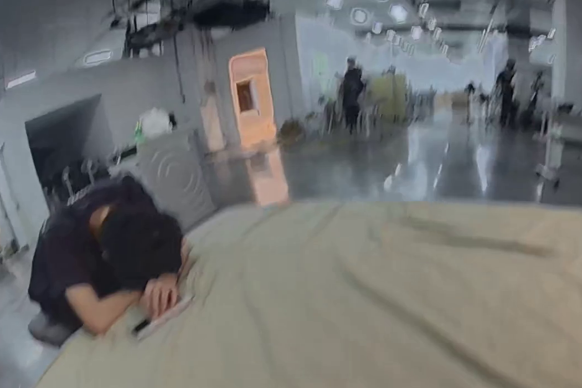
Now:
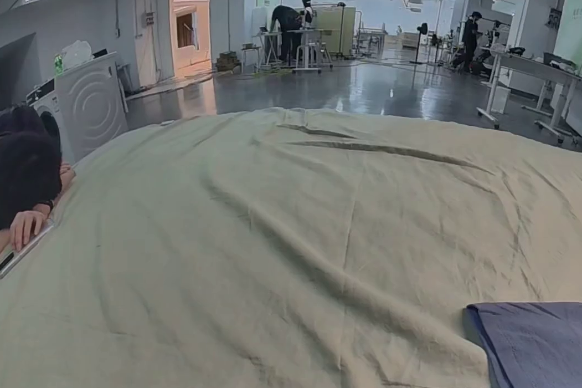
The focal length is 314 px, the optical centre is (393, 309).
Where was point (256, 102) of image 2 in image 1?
[322, 168]
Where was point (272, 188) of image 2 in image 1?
[410, 285]
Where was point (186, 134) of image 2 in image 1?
[300, 221]
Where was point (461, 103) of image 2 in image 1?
[516, 159]
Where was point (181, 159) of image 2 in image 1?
[309, 249]
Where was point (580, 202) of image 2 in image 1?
out of view
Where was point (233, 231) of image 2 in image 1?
[394, 326]
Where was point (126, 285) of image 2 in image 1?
[310, 368]
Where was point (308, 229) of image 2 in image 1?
[453, 325]
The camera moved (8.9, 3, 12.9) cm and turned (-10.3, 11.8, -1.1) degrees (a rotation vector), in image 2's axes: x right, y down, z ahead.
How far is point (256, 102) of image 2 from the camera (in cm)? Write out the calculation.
Match in image 1: (322, 168)
Lens distortion: too large to triangulate
Depth ≈ 271.0 cm
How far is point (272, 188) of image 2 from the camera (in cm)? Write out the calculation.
Match in image 1: (410, 285)
Lens distortion: too large to triangulate
Depth ≈ 39.5 cm
